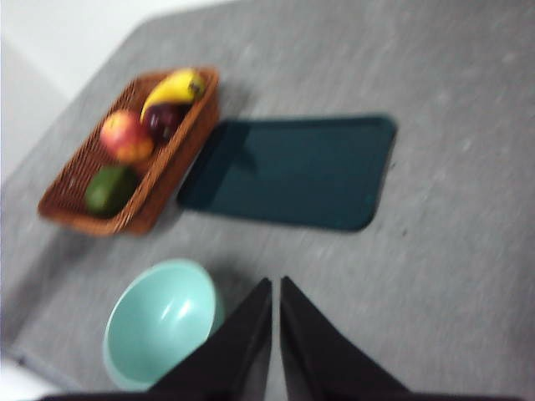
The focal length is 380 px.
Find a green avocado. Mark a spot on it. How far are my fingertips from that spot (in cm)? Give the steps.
Where the fingertips would meet: at (277, 289), depth: about 12.3 cm
Green avocado: at (114, 184), depth: about 51.1 cm
Ahead = object depth - fingertip depth = 51.1 - 12.3 = 38.8 cm
Right of the fingertips: about -21.7 cm
Down from the fingertips: about -5.0 cm
Distance = sqrt(ahead^2 + right^2 + down^2) = sqrt(38.8^2 + (-21.7)^2 + (-5.0)^2) = 44.7 cm
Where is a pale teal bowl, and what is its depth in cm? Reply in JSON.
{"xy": [168, 312], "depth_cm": 40.6}
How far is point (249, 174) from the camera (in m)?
0.49
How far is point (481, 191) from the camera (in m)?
0.36
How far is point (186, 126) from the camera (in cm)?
50.1
